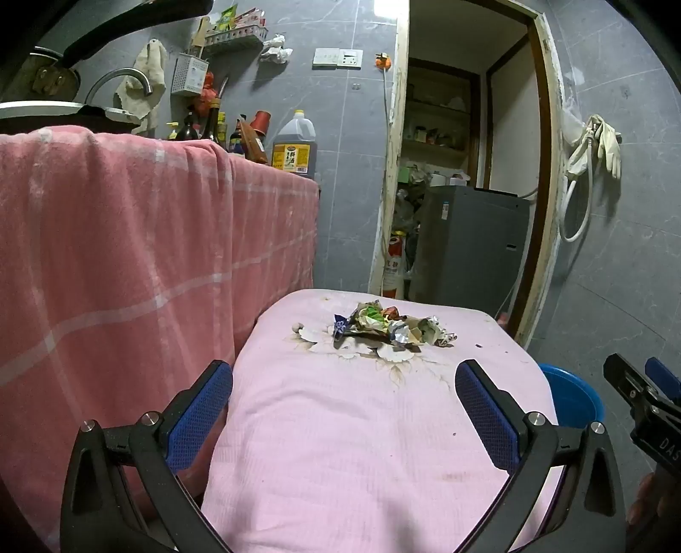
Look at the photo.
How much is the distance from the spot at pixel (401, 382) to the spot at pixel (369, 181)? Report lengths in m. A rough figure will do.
approx 0.70 m

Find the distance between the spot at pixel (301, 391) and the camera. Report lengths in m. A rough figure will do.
Maybe 0.26 m.

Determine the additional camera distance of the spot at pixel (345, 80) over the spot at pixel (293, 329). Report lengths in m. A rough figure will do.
The gap is 0.31 m.

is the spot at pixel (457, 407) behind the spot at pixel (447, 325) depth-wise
no

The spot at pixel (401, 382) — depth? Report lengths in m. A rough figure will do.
It's 0.29 m away.

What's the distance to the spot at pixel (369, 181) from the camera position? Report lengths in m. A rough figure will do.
It's roughly 0.81 m from the lens.

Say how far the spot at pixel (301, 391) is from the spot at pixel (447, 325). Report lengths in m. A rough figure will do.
approx 0.32 m

